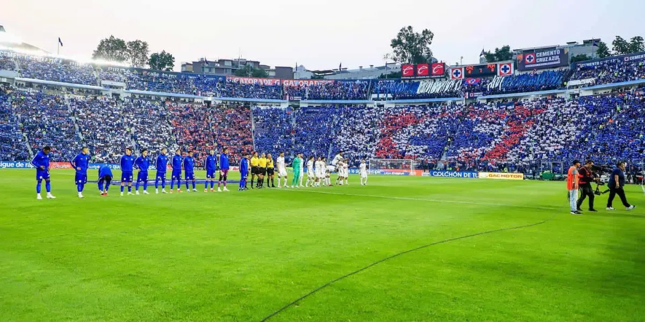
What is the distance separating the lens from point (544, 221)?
50.8 ft

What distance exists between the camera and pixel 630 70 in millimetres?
62062

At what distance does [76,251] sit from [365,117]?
70.5 m

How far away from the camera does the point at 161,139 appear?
67.8 m

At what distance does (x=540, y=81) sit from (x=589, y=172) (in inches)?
2237

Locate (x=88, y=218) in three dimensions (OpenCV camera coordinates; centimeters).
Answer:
(-709, 174, 1398)

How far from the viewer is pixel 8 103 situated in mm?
61469

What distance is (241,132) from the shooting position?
75.9 metres

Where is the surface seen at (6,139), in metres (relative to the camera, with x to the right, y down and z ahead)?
(-38.63, -2.59, 56.28)

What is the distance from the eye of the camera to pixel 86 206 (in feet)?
56.3

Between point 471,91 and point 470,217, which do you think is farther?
point 471,91

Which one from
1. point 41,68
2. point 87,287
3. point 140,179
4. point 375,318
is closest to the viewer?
point 375,318

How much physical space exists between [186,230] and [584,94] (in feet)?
228

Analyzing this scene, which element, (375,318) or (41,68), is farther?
(41,68)

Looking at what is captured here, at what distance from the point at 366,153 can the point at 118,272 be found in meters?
64.0

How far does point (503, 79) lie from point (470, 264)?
72.7 metres

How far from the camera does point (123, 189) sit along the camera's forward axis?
23234mm

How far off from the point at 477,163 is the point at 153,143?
45.1 meters

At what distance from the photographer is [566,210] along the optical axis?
64.4ft

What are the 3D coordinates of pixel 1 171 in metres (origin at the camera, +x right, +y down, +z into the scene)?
(-30.63, 1.00, 44.03)

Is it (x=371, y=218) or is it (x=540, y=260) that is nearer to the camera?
(x=540, y=260)

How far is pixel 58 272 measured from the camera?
743cm

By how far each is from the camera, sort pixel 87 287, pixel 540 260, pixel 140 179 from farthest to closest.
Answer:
pixel 140 179, pixel 540 260, pixel 87 287
